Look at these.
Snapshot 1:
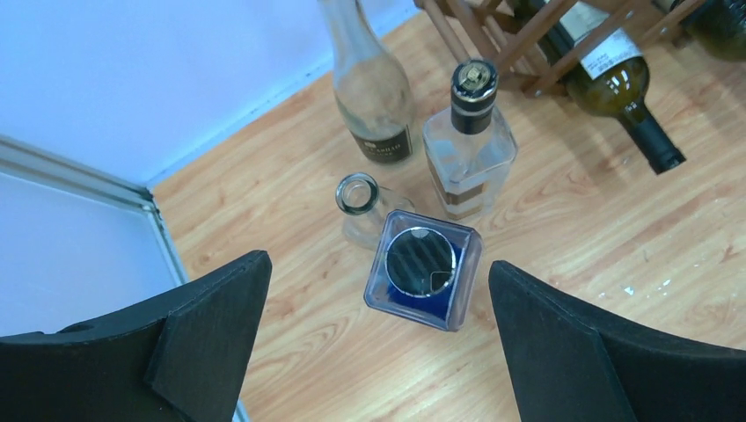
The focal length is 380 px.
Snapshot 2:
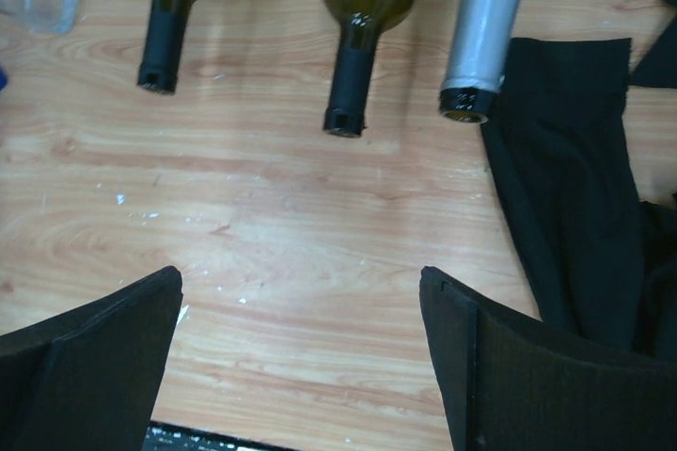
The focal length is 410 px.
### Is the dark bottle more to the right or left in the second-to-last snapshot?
Right.

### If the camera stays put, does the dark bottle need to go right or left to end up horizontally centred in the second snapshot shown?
Right.

